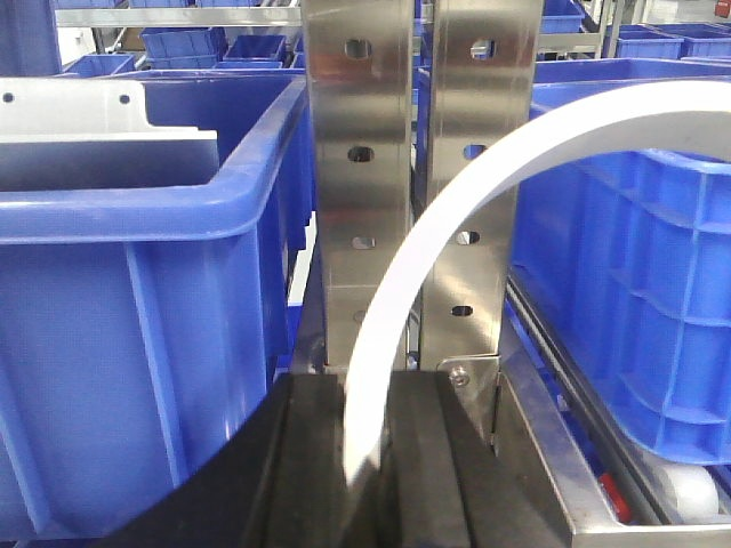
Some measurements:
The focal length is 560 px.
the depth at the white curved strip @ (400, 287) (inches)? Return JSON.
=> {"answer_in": 4.2}
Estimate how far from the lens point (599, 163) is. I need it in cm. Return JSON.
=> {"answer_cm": 33.1}
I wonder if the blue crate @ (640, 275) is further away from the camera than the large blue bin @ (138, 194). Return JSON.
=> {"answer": true}
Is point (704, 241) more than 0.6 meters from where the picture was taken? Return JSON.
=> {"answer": false}
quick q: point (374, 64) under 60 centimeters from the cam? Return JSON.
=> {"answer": true}
